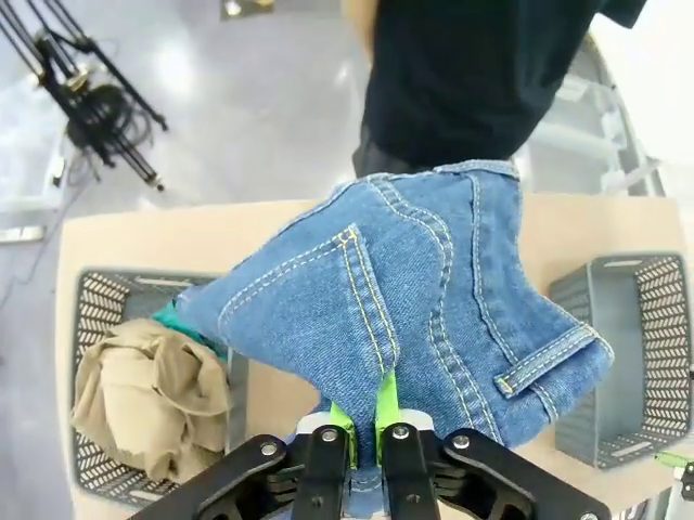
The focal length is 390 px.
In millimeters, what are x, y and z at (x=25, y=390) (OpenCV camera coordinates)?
(-1461, 589, 1283)

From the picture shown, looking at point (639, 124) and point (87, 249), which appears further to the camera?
point (639, 124)

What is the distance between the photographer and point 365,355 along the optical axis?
0.407 feet

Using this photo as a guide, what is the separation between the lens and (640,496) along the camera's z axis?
1.577 feet

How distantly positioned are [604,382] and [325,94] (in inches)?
60.09

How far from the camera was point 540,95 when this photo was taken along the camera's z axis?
523mm

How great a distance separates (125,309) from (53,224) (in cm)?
141.5

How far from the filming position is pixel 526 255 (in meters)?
0.573

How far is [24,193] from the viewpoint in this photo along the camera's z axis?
4.847 ft

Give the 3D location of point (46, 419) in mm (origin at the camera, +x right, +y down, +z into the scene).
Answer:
(-1323, 699, 1261)

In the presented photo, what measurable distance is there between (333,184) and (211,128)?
603mm

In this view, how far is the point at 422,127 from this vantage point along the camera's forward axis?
1.997 ft

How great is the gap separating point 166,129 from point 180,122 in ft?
0.235

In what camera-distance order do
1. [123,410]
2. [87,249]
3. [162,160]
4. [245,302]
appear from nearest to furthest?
[245,302], [123,410], [87,249], [162,160]

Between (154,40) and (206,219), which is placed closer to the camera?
(206,219)

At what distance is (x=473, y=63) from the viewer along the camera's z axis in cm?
46.9

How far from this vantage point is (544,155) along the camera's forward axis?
155.8 centimetres
